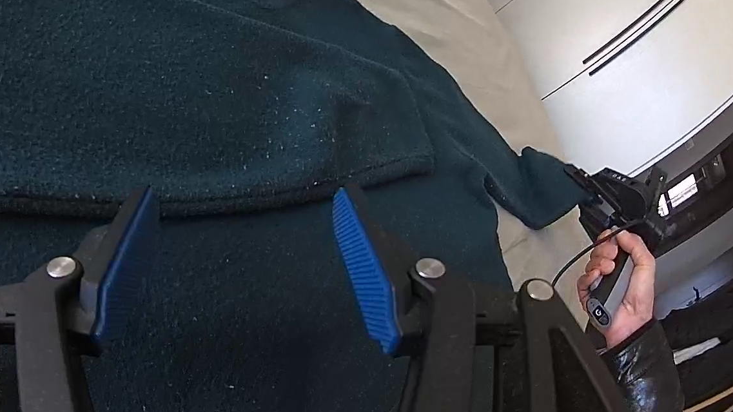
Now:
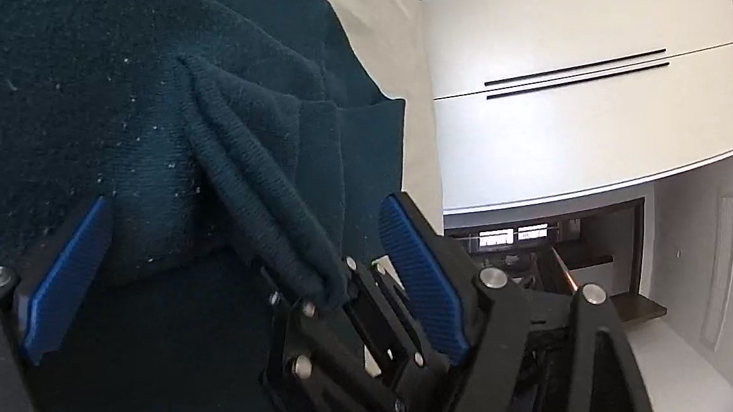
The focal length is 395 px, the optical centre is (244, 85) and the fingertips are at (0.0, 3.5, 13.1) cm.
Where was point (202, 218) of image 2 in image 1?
[344, 156]
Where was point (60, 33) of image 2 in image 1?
[225, 65]
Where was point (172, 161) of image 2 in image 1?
[312, 123]
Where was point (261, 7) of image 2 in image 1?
[342, 38]
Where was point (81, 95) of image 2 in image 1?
[246, 96]
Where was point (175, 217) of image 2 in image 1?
[325, 155]
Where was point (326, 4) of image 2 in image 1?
[394, 28]
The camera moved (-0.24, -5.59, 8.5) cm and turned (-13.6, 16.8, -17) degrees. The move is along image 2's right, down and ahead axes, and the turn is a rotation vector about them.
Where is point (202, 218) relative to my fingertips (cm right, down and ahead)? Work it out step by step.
Same point in image 1: (344, 156)
Lens distortion: small
Without the rotation = (344, 156) rotated by (13.6, -16.8, 17) degrees = (216, 70)
Disparity in y = 70 - 218 = -148 px
Pixels from centre = 70 - 85 = -15 px
Depth = (focal length · move down - pixels from centre · move ahead) / disparity = (395 · (-5.59) - (-15) · 8.5) / (-148) = (-2208.05 - (-127.5)) / (-148) = -2080.55 / (-148) = 14.1 cm
Right of the camera ≈ -1.6 cm
Down from the camera ≈ 5.0 cm
Offset = (right, down, depth) - fingertips = (-1.6, 5.0, 14.1) - (0.0, 3.5, 13.1) = (-1.6, 1.5, 1.0) cm
Would closing now pinch that exact spot? maybe
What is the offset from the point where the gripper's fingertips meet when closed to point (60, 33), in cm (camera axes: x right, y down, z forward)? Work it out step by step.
Same point in image 1: (225, 65)
Lens distortion: significant, but it mostly cancels in the depth
Without the rotation = (225, 65) rotated by (13.6, -16.8, 17) degrees = (124, -59)
Disparity in y = -59 - 33 = -92 px
Pixels from centre = -59 - 85 = -144 px
Depth = (focal length · move down - pixels from centre · move ahead) / disparity = (395 · (-5.59) - (-144) · 8.5) / (-92) = (-2208.05 - (-1224)) / (-92) = -984.05 / (-92) = 10.7 cm
Right of the camera ≈ -5.4 cm
Down from the camera ≈ -1.5 cm
Offset = (right, down, depth) - fingertips = (-5.4, -1.5, 10.7) - (0.0, 3.5, 13.1) = (-5.4, -5.0, -2.4) cm
Would closing now pinch that exact spot? no
